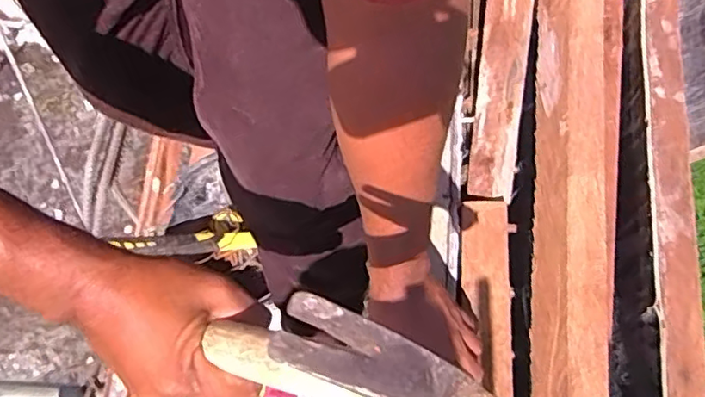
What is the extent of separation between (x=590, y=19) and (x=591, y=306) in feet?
1.04

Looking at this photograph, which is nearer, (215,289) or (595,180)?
(215,289)

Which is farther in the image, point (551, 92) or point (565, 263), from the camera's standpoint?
point (551, 92)

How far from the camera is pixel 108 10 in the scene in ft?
1.95

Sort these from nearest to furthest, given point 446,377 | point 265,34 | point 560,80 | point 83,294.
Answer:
point 446,377 → point 83,294 → point 265,34 → point 560,80

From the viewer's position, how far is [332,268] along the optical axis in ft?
2.34

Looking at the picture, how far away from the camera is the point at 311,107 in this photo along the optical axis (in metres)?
0.53

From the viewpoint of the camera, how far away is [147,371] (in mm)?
341

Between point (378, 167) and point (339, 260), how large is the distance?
317 millimetres

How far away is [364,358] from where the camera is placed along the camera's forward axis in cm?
20.3

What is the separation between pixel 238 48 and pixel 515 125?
362 millimetres

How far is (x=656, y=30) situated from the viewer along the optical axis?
0.73 metres

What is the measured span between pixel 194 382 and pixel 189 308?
0.139 ft

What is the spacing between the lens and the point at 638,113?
28.62 inches

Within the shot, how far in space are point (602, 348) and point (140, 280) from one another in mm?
404

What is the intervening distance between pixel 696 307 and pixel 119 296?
0.58 metres

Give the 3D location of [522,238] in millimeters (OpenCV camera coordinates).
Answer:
(211, 50, 702)

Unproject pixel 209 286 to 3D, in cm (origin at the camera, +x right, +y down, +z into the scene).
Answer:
(-8.5, 5.3, 36.4)

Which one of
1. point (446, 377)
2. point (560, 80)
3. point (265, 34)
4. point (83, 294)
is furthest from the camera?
point (560, 80)

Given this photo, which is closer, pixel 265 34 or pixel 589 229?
pixel 265 34

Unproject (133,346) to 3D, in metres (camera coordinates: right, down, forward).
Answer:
(-0.123, 0.085, 0.347)

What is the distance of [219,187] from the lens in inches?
41.03

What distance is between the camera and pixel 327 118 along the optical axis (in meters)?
0.54
